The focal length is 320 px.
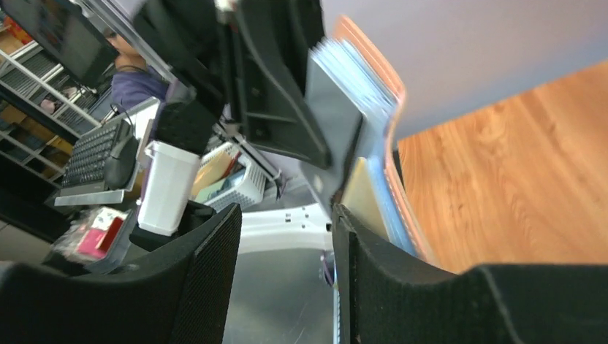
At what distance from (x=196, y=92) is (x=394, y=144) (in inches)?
21.42

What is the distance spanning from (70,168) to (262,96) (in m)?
0.745

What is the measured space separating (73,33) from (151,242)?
1.217ft

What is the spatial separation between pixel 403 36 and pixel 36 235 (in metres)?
4.054

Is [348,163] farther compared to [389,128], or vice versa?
[348,163]

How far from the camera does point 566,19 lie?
53.4 cm

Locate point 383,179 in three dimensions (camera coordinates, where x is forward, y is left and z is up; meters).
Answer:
(0.130, -0.033, -0.003)

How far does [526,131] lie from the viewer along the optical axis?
54.4 cm

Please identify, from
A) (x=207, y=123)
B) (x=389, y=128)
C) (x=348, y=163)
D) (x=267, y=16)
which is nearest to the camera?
(x=389, y=128)

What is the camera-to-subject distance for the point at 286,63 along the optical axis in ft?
0.672

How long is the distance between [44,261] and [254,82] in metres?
4.174

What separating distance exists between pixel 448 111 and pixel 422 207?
0.245 metres

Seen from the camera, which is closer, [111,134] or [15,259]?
[111,134]

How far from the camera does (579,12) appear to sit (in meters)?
0.526

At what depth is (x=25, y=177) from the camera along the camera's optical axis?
11.517 ft

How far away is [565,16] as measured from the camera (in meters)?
0.531

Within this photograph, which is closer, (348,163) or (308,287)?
(348,163)

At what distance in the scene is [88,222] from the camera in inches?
124.47

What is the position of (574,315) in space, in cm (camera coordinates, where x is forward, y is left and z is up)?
(3.1, -2.6, -1.4)

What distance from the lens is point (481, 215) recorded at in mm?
496

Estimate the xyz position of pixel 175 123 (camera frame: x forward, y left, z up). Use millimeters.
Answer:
(318, 131, 50)

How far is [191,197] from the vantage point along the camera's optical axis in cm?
94.4

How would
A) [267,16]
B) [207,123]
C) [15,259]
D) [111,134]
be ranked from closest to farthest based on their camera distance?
1. [267,16]
2. [207,123]
3. [111,134]
4. [15,259]
